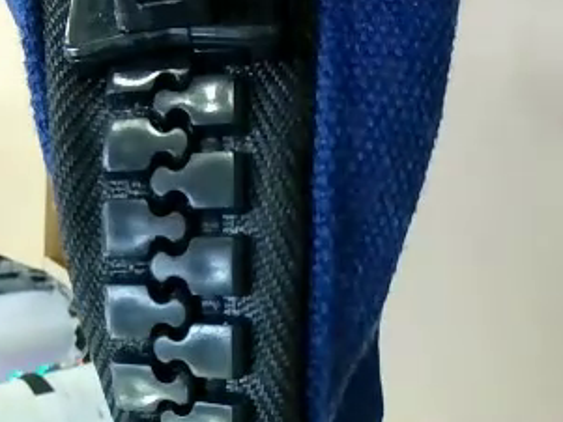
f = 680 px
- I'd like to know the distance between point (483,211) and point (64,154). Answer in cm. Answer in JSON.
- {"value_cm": 34}
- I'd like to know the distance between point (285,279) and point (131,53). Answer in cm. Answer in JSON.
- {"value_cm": 3}
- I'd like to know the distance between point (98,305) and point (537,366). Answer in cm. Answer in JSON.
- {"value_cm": 34}
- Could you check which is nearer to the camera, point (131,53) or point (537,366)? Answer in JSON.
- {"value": "point (131,53)"}
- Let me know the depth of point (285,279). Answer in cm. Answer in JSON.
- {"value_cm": 7}
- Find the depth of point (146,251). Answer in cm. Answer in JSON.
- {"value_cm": 7}
